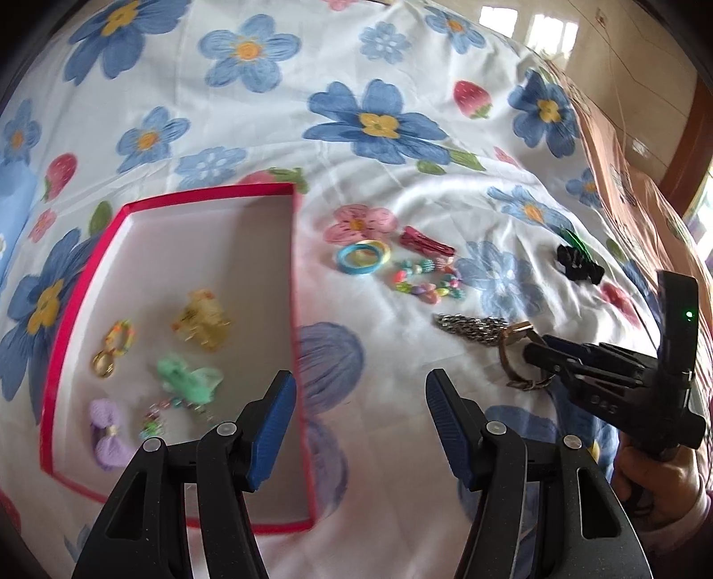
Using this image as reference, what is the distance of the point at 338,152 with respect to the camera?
37.2 cm

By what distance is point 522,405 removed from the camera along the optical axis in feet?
0.575

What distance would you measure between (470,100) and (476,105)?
0.064 feet

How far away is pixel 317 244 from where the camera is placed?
265 millimetres

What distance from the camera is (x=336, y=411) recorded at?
0.540ft

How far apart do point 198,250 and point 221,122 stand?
0.999ft

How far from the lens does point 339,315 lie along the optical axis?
0.208m

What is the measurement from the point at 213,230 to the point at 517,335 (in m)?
0.301

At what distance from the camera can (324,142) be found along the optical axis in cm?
38.3

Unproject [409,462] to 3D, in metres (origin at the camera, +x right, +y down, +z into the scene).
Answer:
(0.030, 0.098, 0.149)

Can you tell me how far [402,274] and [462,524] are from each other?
0.685ft

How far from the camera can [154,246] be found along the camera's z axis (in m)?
0.216

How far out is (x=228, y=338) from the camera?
0.583 ft

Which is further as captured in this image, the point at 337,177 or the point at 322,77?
the point at 322,77

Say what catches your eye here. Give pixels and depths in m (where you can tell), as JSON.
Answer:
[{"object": "purple bow", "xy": [107, 430]}, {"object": "red-rimmed white tray", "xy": [294, 267]}, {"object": "watch", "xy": [511, 338], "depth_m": 0.211}, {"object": "green bow", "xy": [188, 377], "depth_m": 0.143}]

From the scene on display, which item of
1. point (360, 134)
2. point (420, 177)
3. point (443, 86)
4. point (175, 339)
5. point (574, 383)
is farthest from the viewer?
point (443, 86)

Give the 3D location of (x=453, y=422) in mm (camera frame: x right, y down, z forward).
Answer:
(28, 36, 75)

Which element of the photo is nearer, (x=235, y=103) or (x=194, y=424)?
(x=194, y=424)
